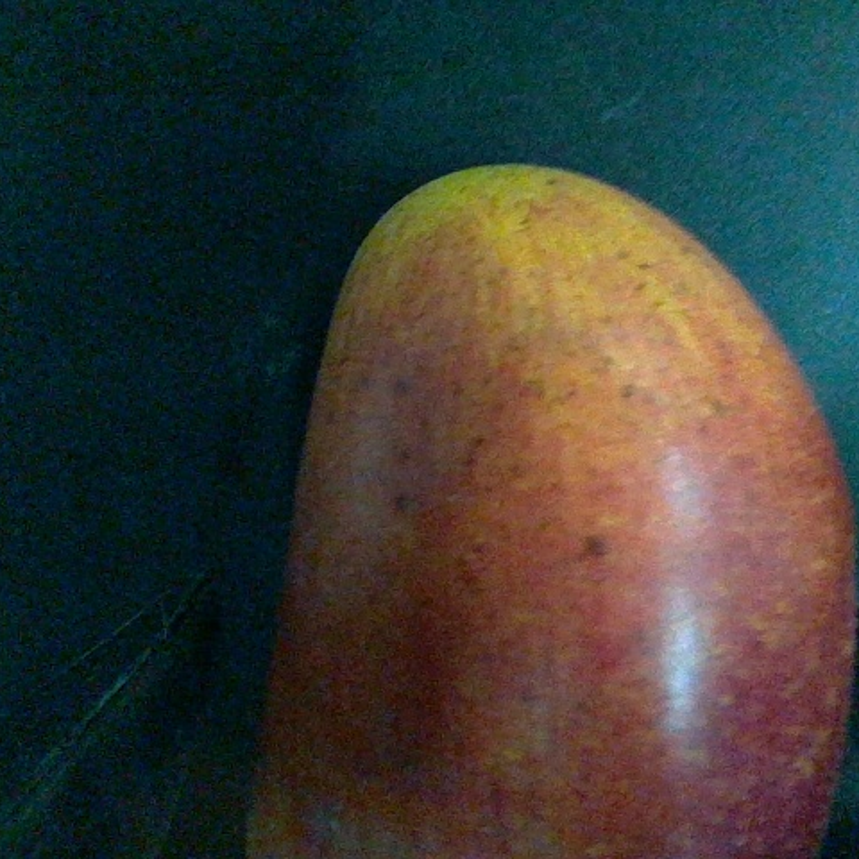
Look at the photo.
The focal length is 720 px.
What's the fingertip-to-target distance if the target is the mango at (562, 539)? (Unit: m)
0.044
